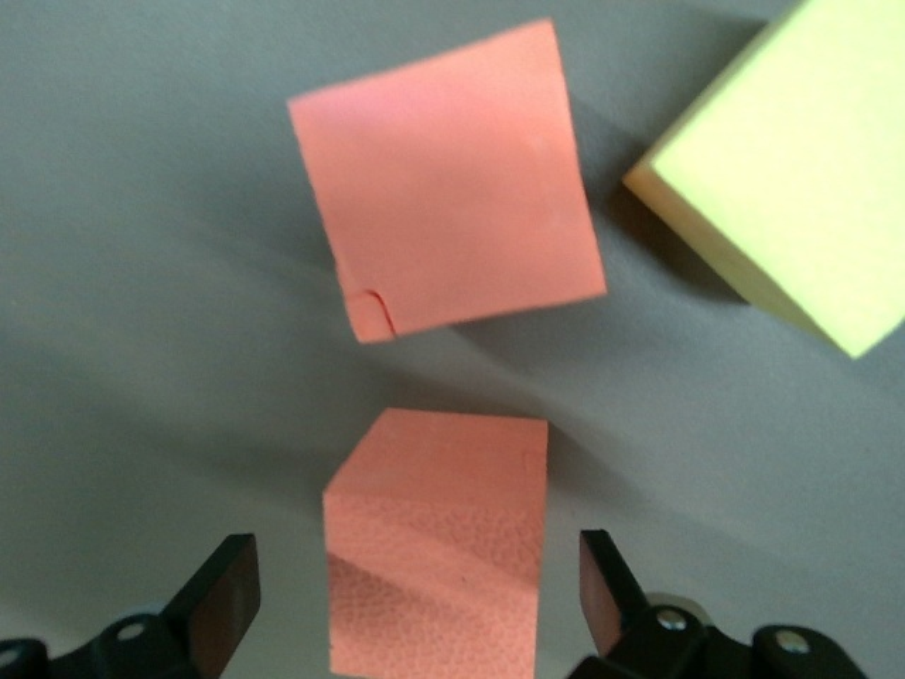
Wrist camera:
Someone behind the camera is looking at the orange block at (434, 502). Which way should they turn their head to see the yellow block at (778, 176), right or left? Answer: Right
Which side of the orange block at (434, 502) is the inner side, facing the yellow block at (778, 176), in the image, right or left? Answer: Right
